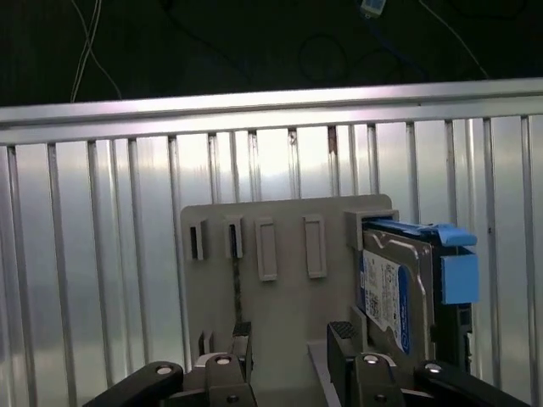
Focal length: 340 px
* **the disk at (385, 292) camera depth:** 25.3 centimetres
* **depth reading for the holder plate at (281, 254):** 32.9 centimetres
* **viewer distance to the spot at pixel (358, 212):** 29.7 centimetres
